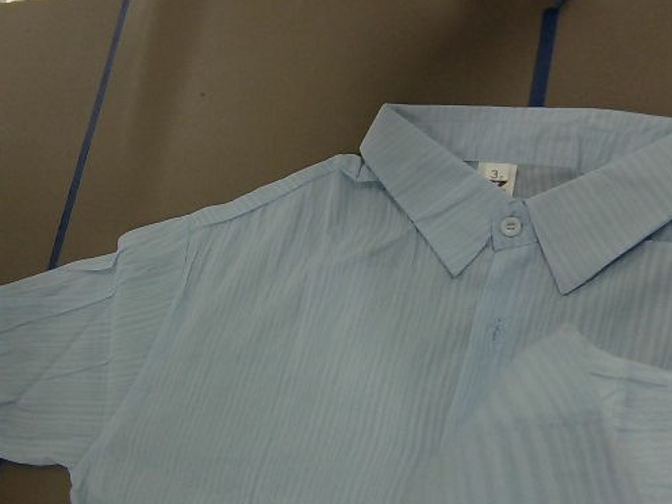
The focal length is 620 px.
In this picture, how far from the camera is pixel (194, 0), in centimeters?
Approx. 56.7 cm.
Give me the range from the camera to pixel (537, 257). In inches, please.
Approx. 15.4 in.
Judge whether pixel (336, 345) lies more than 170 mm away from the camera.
Yes.
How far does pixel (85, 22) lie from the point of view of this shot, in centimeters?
Approx. 62.1 cm.
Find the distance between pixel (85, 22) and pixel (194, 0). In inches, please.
Approx. 5.2 in.
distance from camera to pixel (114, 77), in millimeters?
Approx. 583 mm.
